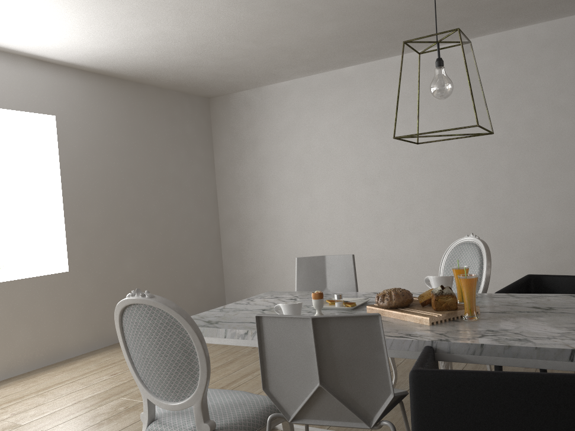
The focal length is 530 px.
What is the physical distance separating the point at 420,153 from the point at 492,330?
3.21 m

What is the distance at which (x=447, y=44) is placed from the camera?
4596mm

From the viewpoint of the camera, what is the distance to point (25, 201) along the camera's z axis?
440 centimetres

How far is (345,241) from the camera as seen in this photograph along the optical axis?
5.18 meters

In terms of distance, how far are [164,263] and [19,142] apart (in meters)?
1.68

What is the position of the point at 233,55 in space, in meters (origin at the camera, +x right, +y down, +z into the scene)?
(-0.46, -1.35, 4.42)

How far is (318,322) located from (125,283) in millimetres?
3669

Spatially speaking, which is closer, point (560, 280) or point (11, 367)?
point (560, 280)

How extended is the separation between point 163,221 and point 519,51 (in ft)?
11.6

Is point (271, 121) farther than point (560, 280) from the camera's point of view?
Yes

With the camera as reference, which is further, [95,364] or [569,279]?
[95,364]

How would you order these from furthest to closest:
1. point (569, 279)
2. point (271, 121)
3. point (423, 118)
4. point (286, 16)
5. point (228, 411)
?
point (271, 121) > point (423, 118) > point (286, 16) > point (569, 279) > point (228, 411)

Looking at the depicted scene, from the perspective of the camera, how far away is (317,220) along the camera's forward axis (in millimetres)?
5327

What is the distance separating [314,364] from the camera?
1454mm

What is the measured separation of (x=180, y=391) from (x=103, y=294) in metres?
3.15

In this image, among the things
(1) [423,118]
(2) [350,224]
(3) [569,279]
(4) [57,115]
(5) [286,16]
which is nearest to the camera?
(3) [569,279]

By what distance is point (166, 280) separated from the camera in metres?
5.18

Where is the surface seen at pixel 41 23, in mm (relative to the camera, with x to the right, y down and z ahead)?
(-1596, -1248, 3415)

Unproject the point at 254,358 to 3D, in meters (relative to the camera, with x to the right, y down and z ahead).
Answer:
(-0.24, 1.02, 3.74)

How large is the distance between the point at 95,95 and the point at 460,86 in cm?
317

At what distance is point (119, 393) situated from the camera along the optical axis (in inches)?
126

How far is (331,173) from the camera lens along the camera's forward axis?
17.2ft

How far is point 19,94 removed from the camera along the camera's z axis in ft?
13.0
